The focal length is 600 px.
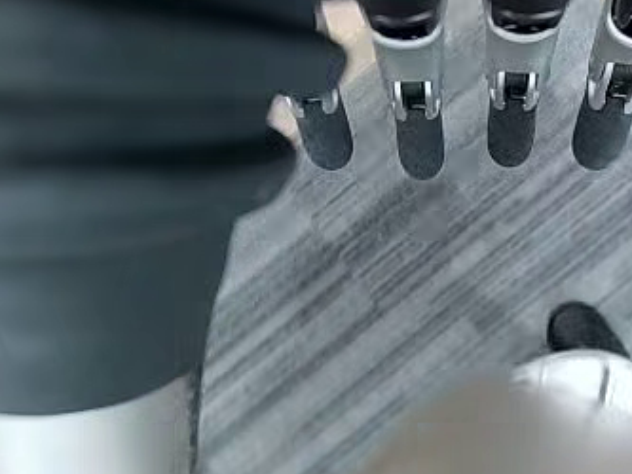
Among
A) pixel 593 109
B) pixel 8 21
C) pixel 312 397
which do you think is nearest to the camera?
pixel 8 21

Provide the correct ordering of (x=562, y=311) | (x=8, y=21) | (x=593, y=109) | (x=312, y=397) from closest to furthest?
(x=8, y=21) → (x=593, y=109) → (x=562, y=311) → (x=312, y=397)

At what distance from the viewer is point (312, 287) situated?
2.128ft

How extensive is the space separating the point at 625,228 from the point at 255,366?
0.413m

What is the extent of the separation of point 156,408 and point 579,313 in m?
0.572

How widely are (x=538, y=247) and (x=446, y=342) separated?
0.445 feet

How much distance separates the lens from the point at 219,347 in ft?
2.189

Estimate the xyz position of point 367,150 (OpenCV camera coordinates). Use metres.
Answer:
(0.056, -0.091, 0.649)

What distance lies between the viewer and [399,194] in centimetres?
63.5

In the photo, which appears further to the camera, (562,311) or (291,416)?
(291,416)

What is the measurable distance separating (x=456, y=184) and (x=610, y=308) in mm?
201

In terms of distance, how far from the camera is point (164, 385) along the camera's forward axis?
0.068 metres

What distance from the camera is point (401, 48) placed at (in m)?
0.140

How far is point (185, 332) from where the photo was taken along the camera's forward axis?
68 mm

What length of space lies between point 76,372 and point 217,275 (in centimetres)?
1.9

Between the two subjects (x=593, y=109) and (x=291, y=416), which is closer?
(x=593, y=109)

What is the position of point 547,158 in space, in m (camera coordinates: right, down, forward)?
(0.237, -0.081, 0.601)

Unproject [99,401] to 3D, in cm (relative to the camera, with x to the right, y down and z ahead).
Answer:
(-2.2, 1.7, 6.4)

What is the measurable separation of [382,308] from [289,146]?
570 mm

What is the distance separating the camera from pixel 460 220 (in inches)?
24.27

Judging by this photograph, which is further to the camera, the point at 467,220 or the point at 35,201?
the point at 467,220

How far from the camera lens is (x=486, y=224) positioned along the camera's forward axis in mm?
610

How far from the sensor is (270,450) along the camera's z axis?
0.642 meters
